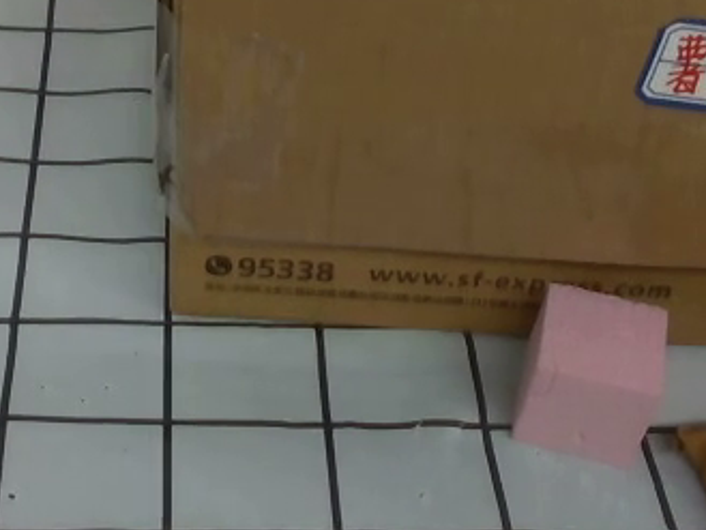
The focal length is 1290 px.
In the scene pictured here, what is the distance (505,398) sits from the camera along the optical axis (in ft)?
1.397

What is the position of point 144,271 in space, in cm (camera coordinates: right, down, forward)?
(-7.3, 0.2, 45.2)

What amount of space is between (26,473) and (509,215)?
6.48 inches

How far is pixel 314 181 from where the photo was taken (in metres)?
0.382

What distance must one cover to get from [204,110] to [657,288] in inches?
6.24

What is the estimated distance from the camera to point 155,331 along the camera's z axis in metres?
0.431

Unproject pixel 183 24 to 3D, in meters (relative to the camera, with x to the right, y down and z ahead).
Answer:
(-0.044, -0.062, 0.341)

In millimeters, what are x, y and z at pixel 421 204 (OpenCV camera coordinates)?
(20, -18, 390)

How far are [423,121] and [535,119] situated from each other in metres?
0.030

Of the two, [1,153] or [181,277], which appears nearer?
[181,277]

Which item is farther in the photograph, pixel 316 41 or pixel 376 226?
pixel 376 226

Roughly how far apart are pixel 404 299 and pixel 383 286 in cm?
1.0

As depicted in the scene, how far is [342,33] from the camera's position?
0.343 metres

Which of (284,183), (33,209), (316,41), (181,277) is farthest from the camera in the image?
(33,209)

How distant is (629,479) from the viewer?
0.406m

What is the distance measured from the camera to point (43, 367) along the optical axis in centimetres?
41.3

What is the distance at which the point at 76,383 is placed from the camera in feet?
1.346

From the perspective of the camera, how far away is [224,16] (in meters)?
0.338

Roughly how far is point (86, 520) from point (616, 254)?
0.591 ft

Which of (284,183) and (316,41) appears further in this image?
(284,183)

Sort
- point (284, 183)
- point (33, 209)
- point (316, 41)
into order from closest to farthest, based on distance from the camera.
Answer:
point (316, 41) → point (284, 183) → point (33, 209)

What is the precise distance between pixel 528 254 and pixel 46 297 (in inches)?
6.39

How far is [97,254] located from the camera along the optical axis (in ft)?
1.496
